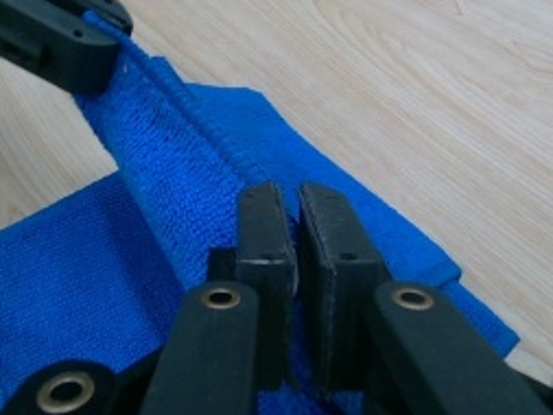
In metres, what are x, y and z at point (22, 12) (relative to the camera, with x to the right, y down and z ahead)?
(-0.072, -0.056, 0.128)

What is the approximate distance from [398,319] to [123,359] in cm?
13.9

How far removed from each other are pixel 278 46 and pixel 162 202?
200mm

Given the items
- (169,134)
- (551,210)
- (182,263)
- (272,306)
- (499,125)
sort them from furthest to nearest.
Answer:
(499,125)
(551,210)
(169,134)
(182,263)
(272,306)

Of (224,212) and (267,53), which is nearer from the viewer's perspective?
(224,212)

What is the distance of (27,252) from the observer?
19.3 cm

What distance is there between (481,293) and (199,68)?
19.7 centimetres

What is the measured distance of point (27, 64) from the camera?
13.7 centimetres

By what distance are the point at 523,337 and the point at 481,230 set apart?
0.047m

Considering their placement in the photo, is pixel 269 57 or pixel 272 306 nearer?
pixel 272 306

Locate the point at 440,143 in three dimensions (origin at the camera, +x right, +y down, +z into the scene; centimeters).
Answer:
(8.0, -3.2, 23.9)

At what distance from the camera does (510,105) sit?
9.90 inches

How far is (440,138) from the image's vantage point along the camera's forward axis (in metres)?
0.240

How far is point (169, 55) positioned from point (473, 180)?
0.631ft

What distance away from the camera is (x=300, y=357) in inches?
3.45

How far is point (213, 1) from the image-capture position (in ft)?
1.085

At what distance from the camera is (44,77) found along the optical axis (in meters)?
0.143

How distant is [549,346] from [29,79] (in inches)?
12.07

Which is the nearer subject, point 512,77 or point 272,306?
point 272,306

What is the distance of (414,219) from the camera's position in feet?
0.696

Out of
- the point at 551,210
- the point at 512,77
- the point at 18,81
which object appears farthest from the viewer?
the point at 18,81

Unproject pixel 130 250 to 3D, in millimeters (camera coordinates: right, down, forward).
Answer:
(-62, 18, 198)

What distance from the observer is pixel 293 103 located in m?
0.261
